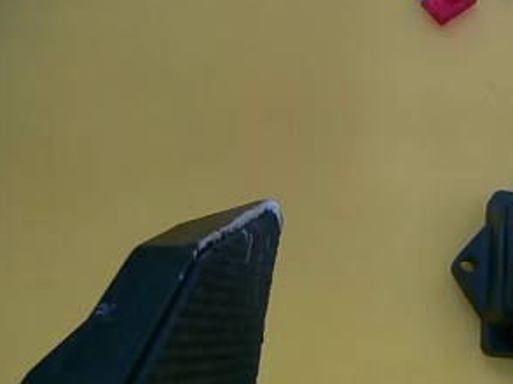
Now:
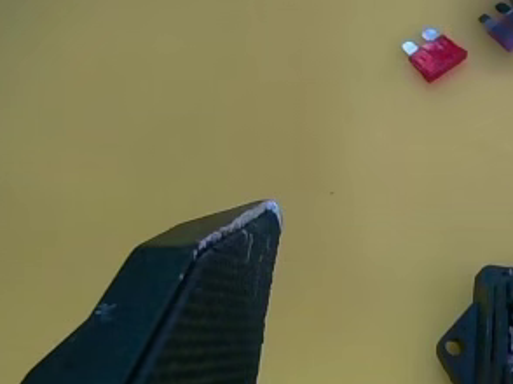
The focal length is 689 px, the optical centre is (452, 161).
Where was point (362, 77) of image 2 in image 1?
[376, 19]
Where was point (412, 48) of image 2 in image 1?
out of view
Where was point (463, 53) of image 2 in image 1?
out of view
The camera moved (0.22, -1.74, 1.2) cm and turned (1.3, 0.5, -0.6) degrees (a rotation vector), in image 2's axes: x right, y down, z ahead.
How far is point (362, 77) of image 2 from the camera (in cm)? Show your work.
In image 1: (376, 19)
Lens distortion: small
With the camera's turn undone = (376, 19) rotated by (-1.3, -0.5, 0.6) degrees = (372, 34)
Disparity in y = 34 − 77 = -43 px
Pixels from centre = 34 − 161 = -127 px
Depth = (focal length × move down − pixels from centre × move ahead) ÷ disparity = (689 × (-1.74) − (-127) × 1.2) ÷ (-43) = (-1198.86 − (-152.4)) ÷ (-43) = -1046.46 ÷ (-43) = 24.3 cm
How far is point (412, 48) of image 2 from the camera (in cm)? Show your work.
In image 1: out of view, so can't triangulate
Depth by eye ≈ 25.1 cm
